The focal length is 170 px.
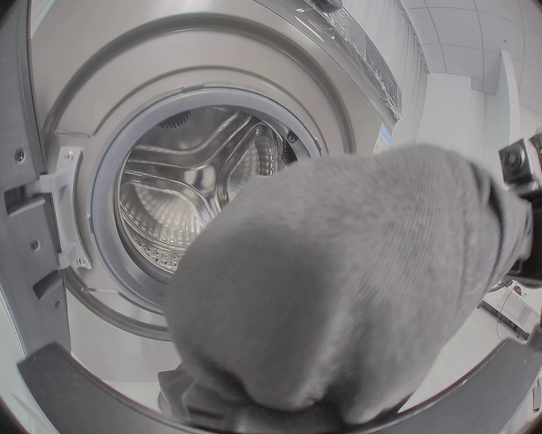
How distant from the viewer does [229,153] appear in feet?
1.424

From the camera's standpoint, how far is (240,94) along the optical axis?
0.454 feet

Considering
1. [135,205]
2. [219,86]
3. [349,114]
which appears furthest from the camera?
[135,205]

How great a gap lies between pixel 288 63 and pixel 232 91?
79mm

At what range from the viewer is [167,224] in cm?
41.7

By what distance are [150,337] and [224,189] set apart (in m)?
0.392

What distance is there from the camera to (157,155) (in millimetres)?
352

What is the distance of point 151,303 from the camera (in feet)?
0.607

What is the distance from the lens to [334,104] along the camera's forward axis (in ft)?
0.644

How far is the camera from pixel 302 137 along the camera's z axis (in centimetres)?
19.5

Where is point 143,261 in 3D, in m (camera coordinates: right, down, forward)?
(-0.198, 0.069, 0.216)

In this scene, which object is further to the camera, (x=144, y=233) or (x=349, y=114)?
(x=144, y=233)

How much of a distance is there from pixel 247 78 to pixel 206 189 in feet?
1.154

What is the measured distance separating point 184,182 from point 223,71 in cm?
34.4

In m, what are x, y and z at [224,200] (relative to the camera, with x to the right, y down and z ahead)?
(-0.140, -0.048, 0.487)

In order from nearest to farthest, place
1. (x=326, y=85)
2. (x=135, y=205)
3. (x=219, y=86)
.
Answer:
1. (x=219, y=86)
2. (x=326, y=85)
3. (x=135, y=205)

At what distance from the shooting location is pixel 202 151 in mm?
396

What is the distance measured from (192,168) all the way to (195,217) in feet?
0.469

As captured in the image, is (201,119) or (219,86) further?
(201,119)

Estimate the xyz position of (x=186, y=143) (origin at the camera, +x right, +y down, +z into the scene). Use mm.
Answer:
(-216, -184, 369)

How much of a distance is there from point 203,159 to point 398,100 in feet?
1.626

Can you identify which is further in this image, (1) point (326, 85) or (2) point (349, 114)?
(2) point (349, 114)

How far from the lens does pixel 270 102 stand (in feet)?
0.514
